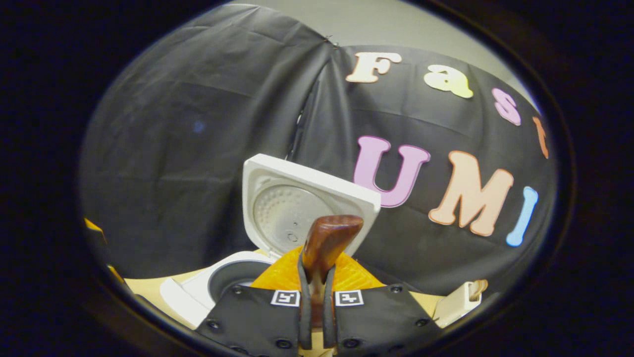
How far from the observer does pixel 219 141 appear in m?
0.57

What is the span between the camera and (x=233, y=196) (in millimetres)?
717

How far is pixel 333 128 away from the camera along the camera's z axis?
729 millimetres

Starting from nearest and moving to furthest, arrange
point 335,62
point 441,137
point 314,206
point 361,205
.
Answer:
point 361,205 → point 314,206 → point 441,137 → point 335,62

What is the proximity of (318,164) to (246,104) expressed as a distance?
0.48 m

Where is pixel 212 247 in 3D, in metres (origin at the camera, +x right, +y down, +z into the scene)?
(-0.571, 0.402, 0.662)

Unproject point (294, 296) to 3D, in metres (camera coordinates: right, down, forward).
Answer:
(-0.011, 0.066, 0.060)

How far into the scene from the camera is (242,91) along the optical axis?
1.808ft

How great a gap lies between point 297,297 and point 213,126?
0.70m

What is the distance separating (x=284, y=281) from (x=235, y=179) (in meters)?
0.73

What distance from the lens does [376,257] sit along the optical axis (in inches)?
23.54

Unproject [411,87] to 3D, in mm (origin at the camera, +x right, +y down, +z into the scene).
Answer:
(425, -480, 492)

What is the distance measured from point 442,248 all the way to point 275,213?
653 millimetres

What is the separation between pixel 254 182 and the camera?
0.851 feet

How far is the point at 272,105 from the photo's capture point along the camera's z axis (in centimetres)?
71.9

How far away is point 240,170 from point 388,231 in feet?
2.41

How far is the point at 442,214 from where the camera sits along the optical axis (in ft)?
1.49

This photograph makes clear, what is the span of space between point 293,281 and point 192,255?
0.88 metres

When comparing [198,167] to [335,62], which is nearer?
[198,167]

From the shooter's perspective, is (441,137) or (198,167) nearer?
(441,137)

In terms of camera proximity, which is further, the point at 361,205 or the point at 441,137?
the point at 441,137

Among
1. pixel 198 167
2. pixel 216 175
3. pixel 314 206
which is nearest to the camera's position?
pixel 314 206

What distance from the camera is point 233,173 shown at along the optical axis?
2.228ft
